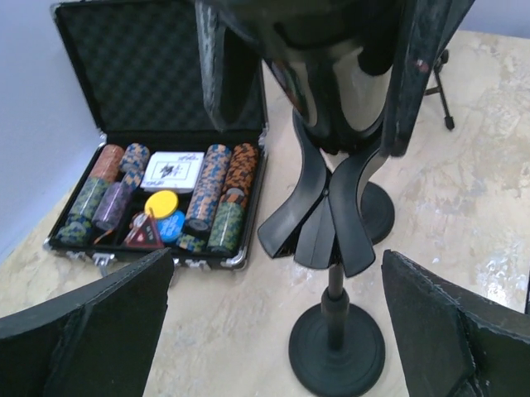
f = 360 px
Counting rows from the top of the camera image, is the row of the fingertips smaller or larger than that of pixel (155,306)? smaller
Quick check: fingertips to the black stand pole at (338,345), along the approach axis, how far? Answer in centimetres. 6.1
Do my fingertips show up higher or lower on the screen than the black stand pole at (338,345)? higher
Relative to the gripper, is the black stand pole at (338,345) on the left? nope
